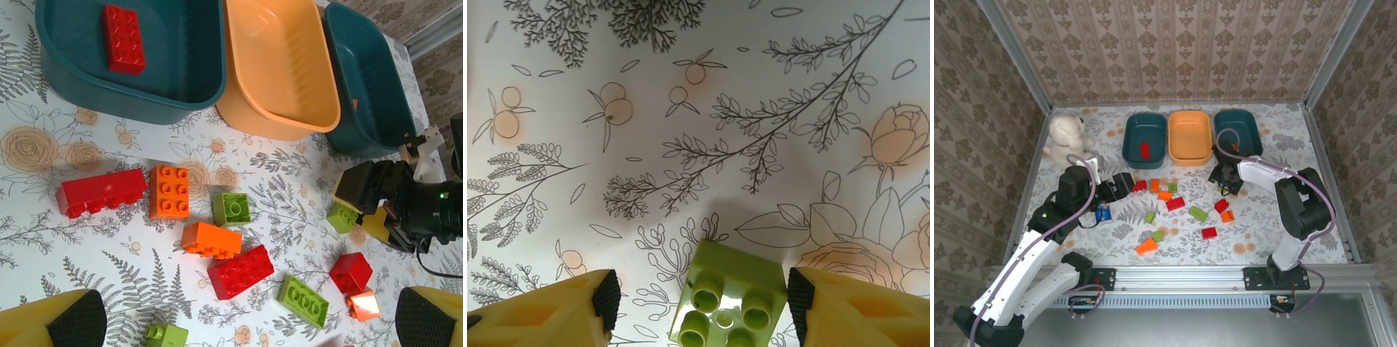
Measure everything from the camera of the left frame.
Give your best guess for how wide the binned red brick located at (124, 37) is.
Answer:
Something like 3.5 centimeters.
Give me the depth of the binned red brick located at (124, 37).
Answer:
I'd say 33.5 centimeters.
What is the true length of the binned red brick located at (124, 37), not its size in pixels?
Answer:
It's about 6.6 centimeters long.
